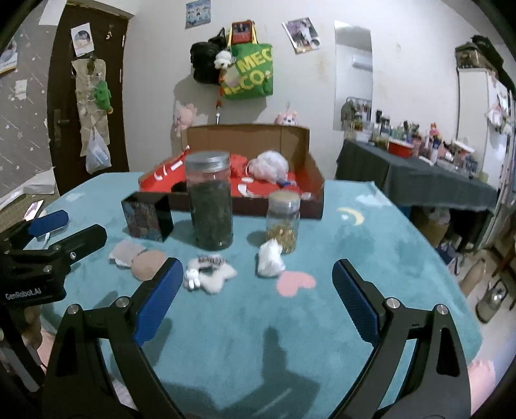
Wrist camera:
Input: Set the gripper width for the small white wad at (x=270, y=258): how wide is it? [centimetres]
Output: 2.8 centimetres
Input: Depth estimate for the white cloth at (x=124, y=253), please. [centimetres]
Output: 22.3 centimetres
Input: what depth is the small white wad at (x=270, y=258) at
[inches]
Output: 8.7 inches
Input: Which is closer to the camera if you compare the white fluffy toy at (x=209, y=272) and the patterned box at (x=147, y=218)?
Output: The white fluffy toy
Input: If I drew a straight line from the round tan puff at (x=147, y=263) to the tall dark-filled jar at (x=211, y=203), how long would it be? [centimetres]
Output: 11.4 centimetres
